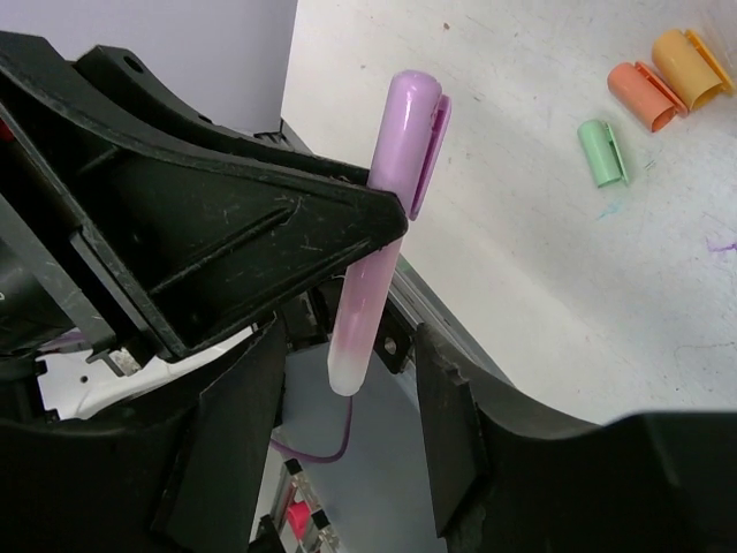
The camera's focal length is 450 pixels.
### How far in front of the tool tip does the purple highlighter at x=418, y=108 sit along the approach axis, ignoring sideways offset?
0.039 meters along the approach axis.

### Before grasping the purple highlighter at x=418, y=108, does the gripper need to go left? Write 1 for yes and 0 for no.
0

